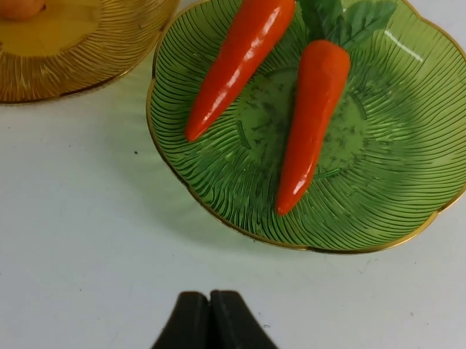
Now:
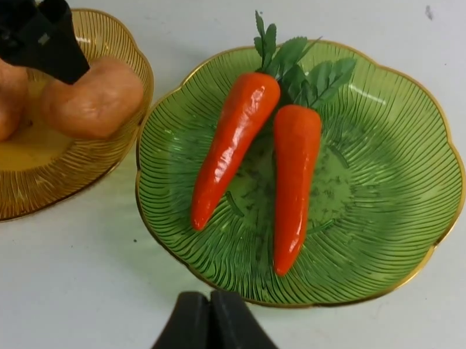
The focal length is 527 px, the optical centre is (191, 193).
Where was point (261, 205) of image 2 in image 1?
[270, 140]
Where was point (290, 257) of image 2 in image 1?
[293, 198]
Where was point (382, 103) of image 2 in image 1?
[415, 57]
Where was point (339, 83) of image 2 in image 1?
[375, 27]
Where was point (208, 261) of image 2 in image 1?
[208, 186]
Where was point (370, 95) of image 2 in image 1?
[404, 47]
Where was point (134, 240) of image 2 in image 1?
[136, 152]
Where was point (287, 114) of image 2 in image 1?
[317, 49]
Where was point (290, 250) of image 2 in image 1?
[295, 192]
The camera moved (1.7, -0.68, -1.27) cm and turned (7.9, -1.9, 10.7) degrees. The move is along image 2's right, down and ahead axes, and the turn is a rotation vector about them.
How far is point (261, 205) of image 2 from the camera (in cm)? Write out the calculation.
Same point in image 1: (270, 140)
Lens distortion: small
Without the rotation = (270, 140) rotated by (-7.9, 1.9, -10.7) degrees = (283, 197)
Parallax in x = 283 − 261 = 22 px
Pixels from centre = 283 − 191 = 92 px
Depth = (focal length × move right − pixels from centre × move ahead) ÷ parallax = (527 × 1.7 − 92 × (-1.27)) ÷ 22 = (895.9 − (-116.84)) ÷ 22 = 1012.74 ÷ 22 = 46.0 cm
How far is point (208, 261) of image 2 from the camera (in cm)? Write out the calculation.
Same point in image 1: (208, 186)
Lens distortion: small
Without the rotation = (208, 186) rotated by (-7.9, 1.9, -10.7) degrees = (231, 254)
Parallax in x = 231 − 208 = 23 px
Pixels from centre = 231 − 191 = 40 px
Depth = (focal length × move right − pixels from centre × move ahead) ÷ parallax = (527 × 1.7 − 40 × (-1.27)) ÷ 23 = (895.9 − (-50.8)) ÷ 23 = 946.7 ÷ 23 = 41.2 cm
